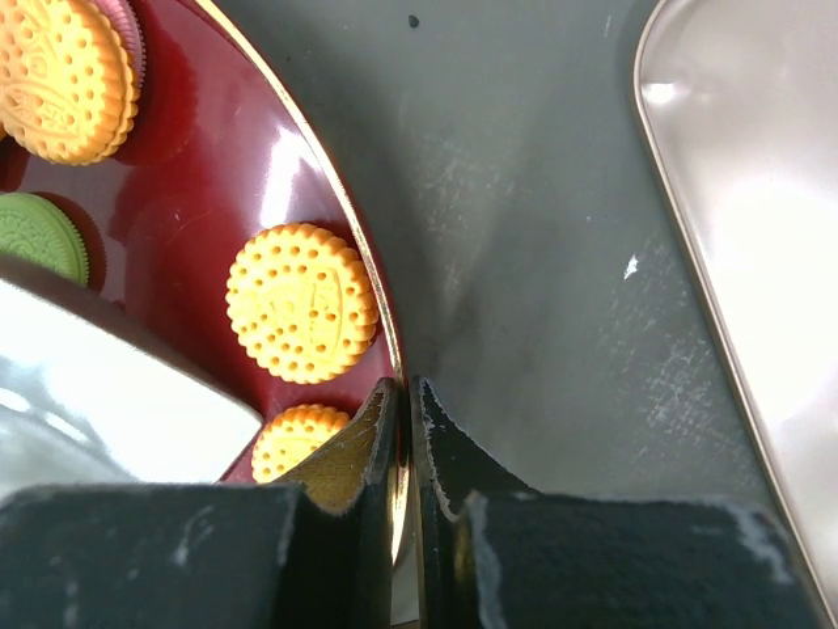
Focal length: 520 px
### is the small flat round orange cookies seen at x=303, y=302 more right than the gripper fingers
nope

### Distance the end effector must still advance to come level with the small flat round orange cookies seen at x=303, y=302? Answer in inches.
0.5

